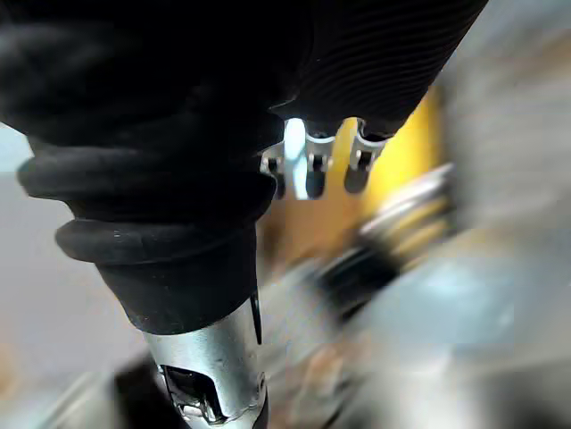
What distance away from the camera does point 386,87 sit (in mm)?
98

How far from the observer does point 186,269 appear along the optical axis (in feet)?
0.259

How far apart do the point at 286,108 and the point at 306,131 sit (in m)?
0.068

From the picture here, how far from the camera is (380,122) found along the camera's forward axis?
0.125 metres

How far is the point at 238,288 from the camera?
9.2cm

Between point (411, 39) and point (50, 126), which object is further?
point (411, 39)

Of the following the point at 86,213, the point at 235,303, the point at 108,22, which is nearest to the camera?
the point at 108,22

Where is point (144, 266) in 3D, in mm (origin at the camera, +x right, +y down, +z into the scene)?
(-36, 11, 73)

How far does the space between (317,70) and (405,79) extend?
1.51 inches

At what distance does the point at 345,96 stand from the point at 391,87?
0.056 ft

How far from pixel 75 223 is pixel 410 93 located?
0.123 metres

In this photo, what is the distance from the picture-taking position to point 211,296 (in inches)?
3.36

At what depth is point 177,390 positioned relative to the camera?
98mm

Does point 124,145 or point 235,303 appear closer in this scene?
point 124,145

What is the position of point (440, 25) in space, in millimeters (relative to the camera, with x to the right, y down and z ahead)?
(45, -56, 75)

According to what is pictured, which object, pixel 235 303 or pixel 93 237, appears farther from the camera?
pixel 235 303

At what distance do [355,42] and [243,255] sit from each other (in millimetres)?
72

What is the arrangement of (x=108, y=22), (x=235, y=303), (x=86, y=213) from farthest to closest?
(x=235, y=303) > (x=86, y=213) > (x=108, y=22)

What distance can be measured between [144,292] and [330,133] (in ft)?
0.408

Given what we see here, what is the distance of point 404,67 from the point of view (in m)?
0.090

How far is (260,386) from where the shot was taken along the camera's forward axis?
120mm

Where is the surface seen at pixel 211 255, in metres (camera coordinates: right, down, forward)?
(-0.021, 0.009, 0.082)

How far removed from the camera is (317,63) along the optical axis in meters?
0.077
